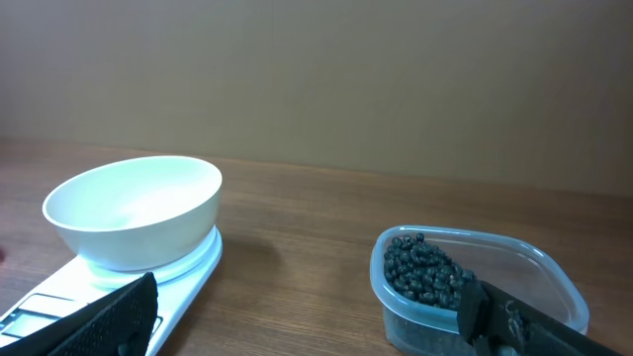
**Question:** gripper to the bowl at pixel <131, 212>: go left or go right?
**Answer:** Left

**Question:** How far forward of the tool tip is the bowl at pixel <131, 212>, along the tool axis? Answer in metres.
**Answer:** 0.264 m

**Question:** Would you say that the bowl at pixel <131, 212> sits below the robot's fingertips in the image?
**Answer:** No

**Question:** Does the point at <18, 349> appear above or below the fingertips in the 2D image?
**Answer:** Below

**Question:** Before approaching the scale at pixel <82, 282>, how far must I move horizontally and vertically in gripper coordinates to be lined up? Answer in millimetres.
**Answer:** 231 mm to the left, then 155 mm down

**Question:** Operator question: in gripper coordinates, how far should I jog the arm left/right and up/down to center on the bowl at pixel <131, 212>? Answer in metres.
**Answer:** 0.225 m to the left, then 0.130 m down

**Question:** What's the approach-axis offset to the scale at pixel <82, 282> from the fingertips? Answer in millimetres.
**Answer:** 171 mm

